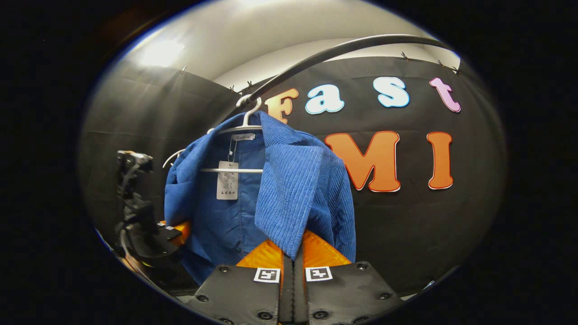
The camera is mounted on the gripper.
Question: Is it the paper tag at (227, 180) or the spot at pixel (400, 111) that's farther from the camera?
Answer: the spot at pixel (400, 111)

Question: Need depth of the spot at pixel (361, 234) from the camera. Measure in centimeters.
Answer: approx. 60cm

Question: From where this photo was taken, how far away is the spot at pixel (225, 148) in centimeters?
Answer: approx. 30cm

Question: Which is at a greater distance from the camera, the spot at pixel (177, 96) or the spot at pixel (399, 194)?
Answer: the spot at pixel (177, 96)

